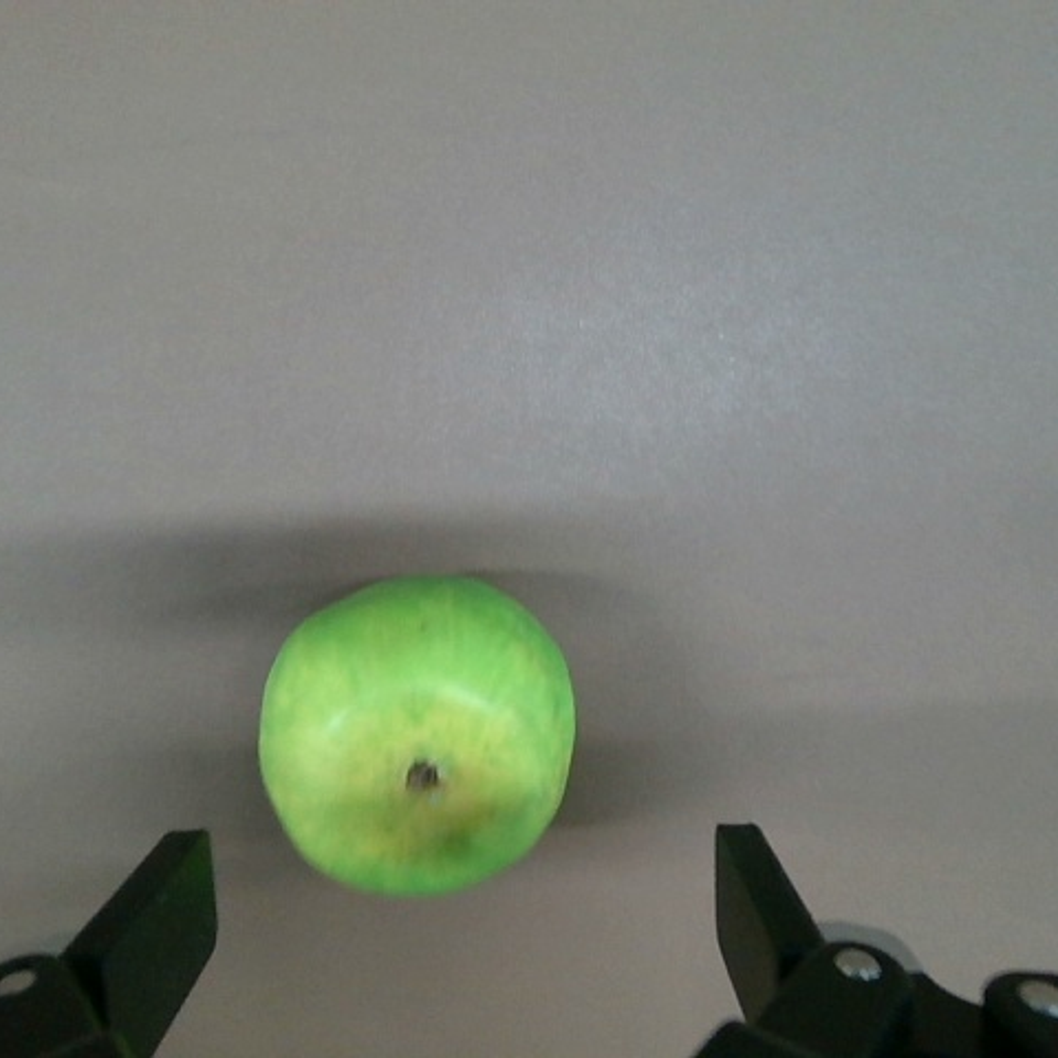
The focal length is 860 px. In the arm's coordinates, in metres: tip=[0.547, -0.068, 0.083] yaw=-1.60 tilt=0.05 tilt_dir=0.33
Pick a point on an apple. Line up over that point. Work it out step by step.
Apple: pixel (422, 735)
Going straight down, the gripper lands at: (473, 792)
Offset right in the image ≈ -0.010 m
Offset up in the image ≈ 0.013 m
Image right, in the arm's axes = (cos(yaw), sin(yaw)) = (cos(-1.60), sin(-1.60)) = (-0.029, -1.000)
Image up, in the arm's axes = (-sin(yaw), cos(yaw)) = (1.000, -0.029)
Move = offset right × image right + offset up × image up = -0.010 × (-0.029, -1.000) + 0.013 × (1.000, -0.029) = (0.013, 0.010) m
New position = tip + move = (0.547, -0.068) + (0.013, 0.010) = (0.560, -0.058) m
Length of the move = √(0.013² + 0.010²) = 0.016 m
Lined up before the move (within 0.02 m)? 0.016 < 0.02, so yes
